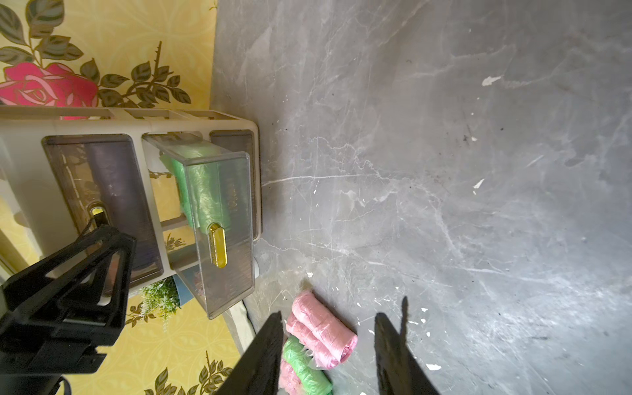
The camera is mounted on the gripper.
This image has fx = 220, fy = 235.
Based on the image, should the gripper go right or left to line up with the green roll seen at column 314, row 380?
Left
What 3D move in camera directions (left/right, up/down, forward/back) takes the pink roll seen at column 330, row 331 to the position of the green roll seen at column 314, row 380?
Left 2.4 cm, down 11.6 cm, forward 6.9 cm
